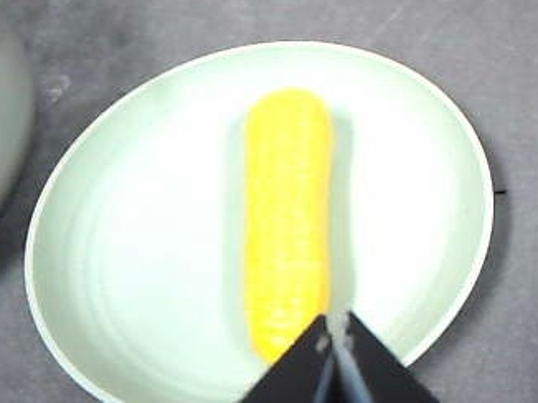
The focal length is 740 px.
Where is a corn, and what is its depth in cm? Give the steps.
Pixel: (287, 132)
Endpoints: (245, 226), (325, 226)
Span in the image = 325 - 245 = 80 px
Real span ≈ 3.3 cm
Depth = focal length · real span / span in the image = 740 · 3.3 / 80 = 30.5 cm
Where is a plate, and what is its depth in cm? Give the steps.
Pixel: (134, 245)
Endpoints: (29, 297), (484, 154)
Span in the image = √((484 - 29)² + (297 - 154)²) = 477 px
Real span ≈ 19.9 cm
Depth = focal length · real span / span in the image = 740 · 19.9 / 477 = 30.9 cm
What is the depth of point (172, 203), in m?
0.353
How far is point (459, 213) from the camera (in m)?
0.322
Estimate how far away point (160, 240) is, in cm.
34.1
